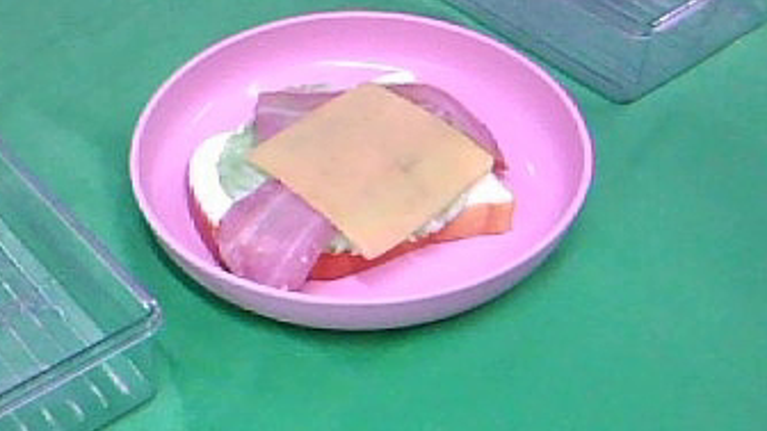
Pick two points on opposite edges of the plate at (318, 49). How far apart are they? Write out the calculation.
True span ~ 20.8 cm
Edges: (131, 171), (592, 171)
Span in the image = 592 - 131 = 461 px
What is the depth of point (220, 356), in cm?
47.7
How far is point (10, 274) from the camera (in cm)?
51.2
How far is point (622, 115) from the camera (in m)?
0.576
